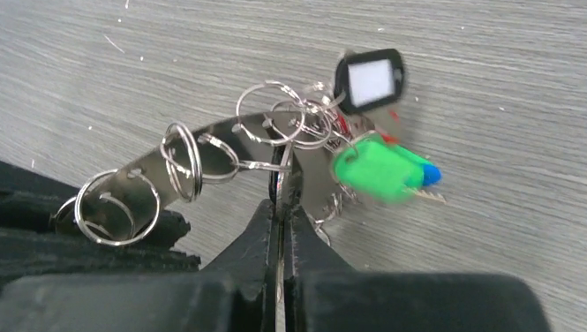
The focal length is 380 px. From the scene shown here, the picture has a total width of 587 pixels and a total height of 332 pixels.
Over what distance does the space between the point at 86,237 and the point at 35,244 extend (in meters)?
0.01

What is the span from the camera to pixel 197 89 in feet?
0.93

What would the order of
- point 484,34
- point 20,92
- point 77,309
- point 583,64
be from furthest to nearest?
point 20,92, point 484,34, point 583,64, point 77,309

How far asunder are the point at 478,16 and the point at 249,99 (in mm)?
150

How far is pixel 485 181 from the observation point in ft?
0.65

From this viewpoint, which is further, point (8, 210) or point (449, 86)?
point (449, 86)

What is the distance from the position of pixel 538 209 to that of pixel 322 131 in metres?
0.12

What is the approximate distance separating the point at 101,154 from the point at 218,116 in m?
0.11

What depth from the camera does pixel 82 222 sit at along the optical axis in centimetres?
10.5

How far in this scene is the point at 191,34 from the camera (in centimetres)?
30.0

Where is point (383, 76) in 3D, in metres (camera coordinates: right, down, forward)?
(0.035, -0.035, 0.149)

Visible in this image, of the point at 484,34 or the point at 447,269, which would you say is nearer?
the point at 447,269

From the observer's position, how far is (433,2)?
0.23 meters

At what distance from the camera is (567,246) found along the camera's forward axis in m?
0.18

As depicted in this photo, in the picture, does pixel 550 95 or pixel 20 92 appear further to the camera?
pixel 20 92

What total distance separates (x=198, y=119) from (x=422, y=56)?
0.16m

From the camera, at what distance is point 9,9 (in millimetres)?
414

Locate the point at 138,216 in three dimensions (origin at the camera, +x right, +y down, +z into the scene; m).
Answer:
(-0.047, 0.015, 0.114)

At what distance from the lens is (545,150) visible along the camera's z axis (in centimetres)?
19.0

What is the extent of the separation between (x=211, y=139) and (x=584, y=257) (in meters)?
0.17

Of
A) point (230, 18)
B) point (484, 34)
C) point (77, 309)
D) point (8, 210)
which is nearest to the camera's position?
point (77, 309)

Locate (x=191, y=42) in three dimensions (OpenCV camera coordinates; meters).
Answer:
(-0.080, -0.097, 0.298)

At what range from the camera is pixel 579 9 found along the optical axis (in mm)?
200
